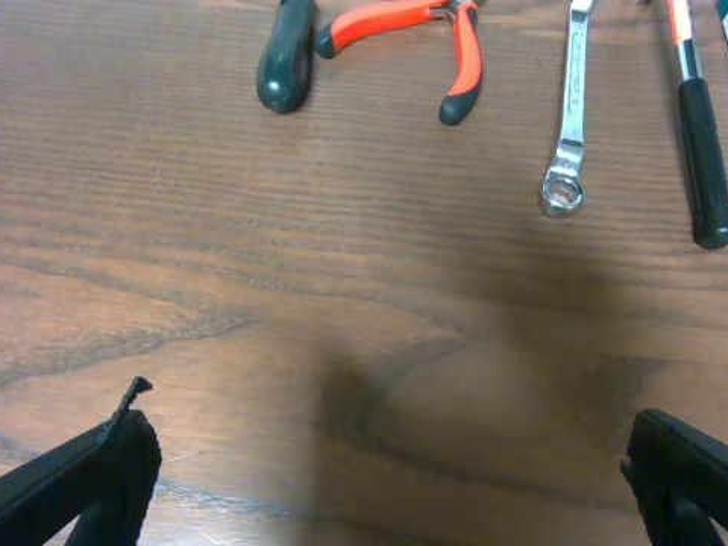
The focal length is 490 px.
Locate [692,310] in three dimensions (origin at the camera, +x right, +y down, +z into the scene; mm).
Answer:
(132, 15, 191)

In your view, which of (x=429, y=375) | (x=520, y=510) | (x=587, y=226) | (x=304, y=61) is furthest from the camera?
(x=304, y=61)

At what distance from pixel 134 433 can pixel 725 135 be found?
27.7cm

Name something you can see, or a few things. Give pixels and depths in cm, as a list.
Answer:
- black-handled screwdriver (284, 61): 22.9 cm
- wrench (567, 105): 23.6 cm
- hammer (698, 137): 21.6 cm

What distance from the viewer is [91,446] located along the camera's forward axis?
7.8cm

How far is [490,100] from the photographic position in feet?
0.791

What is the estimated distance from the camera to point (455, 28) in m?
0.255

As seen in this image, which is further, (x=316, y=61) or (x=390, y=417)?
(x=316, y=61)

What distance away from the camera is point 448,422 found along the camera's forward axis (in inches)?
6.84

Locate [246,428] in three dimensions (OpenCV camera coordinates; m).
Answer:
(-0.041, 0.055, 0.175)

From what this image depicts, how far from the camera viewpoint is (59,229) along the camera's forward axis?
211 millimetres

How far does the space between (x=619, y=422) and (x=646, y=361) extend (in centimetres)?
2.7

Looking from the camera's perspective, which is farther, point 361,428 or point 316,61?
point 316,61

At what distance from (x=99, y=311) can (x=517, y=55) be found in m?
0.234

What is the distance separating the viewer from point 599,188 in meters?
0.217

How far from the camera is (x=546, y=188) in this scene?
0.217 metres

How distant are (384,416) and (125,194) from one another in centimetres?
14.7

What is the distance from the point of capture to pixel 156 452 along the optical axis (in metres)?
0.099
